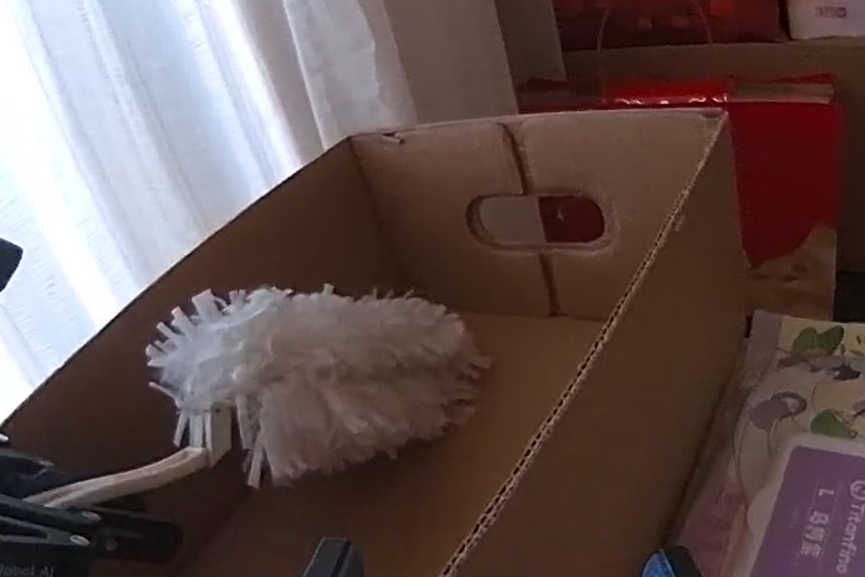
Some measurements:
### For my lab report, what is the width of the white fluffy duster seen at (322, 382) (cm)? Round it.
Something like 8 cm.

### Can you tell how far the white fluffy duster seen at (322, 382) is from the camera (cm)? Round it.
Its depth is about 33 cm.

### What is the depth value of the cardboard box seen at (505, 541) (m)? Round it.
About 0.17 m.

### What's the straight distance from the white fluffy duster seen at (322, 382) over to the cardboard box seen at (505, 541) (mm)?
Roughly 184 mm in a straight line.

